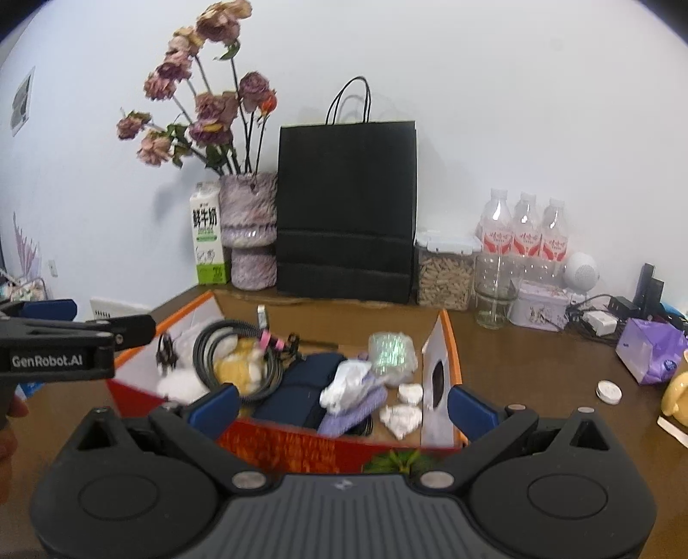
Q1. Work out how far point (254, 265) is from the camera's viewpoint. Use cm.
A1. 63.9 cm

Q2. Taking point (597, 250) as the closer one, how much farther is point (157, 185), in cm?
A2. 22.9 cm

Q3. distance camera point (525, 398)
Use cm.
A3. 33.2 cm

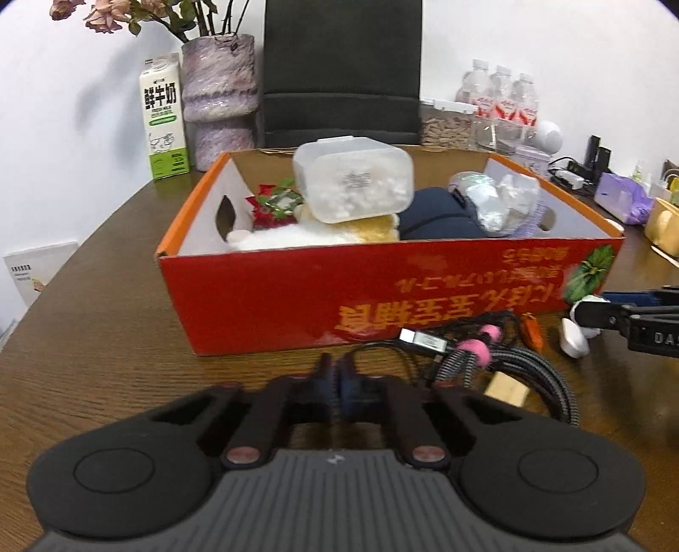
Q4. Work out how far point (362, 323) is from the camera's viewpoint. Use cm.
A4. 17.8 cm

Q5. Taking point (222, 425) as the closer one, how much farther is point (91, 216), in cm?
A5. 54.2 cm

Q6. distance camera point (394, 111)
Use cm.
A6. 46.5 cm

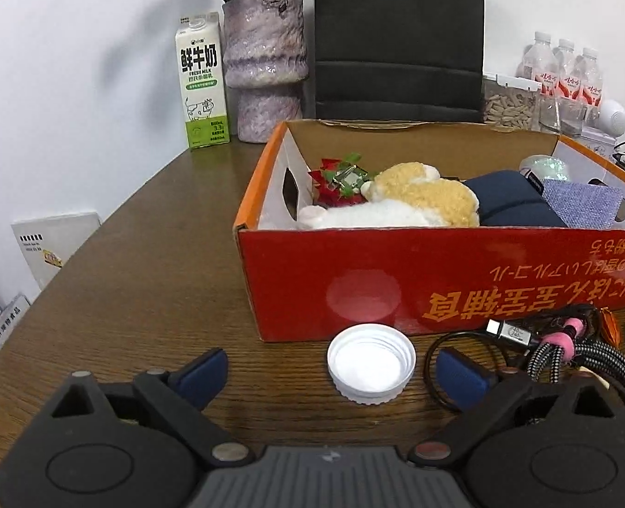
Q7. Work out how far point (194, 9) is from the camera's viewpoint. Use cm.
A7. 50.7 cm

Q8. Taking point (352, 350) as the closer one, how much farther is point (359, 114), in cm?
A8. 33.6 cm

Q9. distance camera point (52, 195)
Use cm.
A9. 74.6 cm

